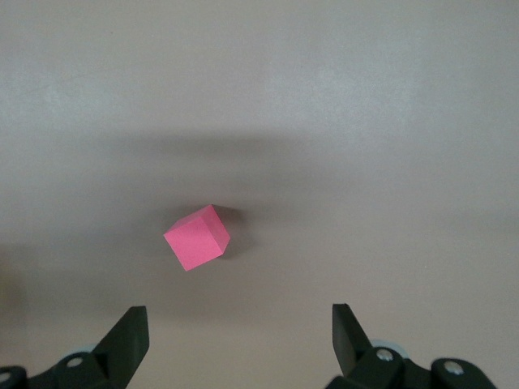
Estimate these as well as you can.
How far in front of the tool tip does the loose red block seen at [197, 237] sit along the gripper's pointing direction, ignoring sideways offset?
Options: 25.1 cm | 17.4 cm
25.1 cm
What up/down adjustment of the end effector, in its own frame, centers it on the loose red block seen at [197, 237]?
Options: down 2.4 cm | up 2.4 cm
down 2.4 cm
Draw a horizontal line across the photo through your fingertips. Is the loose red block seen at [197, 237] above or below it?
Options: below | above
above
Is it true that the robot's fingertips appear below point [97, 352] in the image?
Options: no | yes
no
